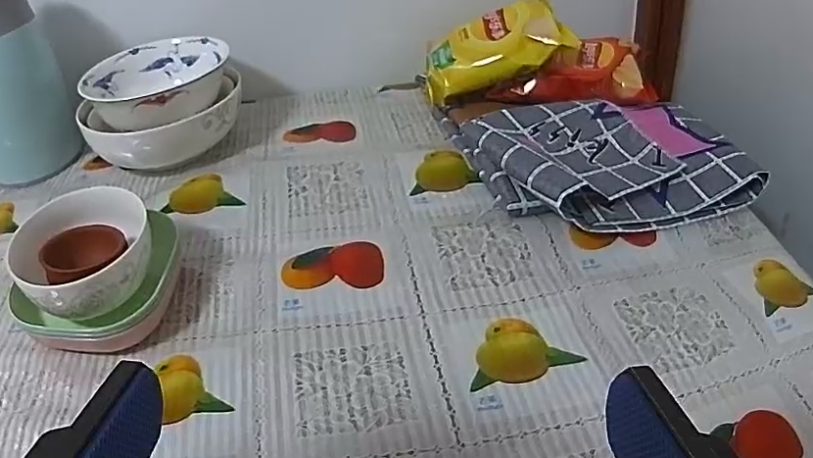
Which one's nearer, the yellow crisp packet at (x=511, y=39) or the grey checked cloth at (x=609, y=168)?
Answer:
I'd say the grey checked cloth.
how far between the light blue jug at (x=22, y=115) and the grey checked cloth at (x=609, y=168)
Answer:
Approximately 62.7 cm.
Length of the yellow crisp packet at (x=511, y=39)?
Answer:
Probably 16.3 cm.
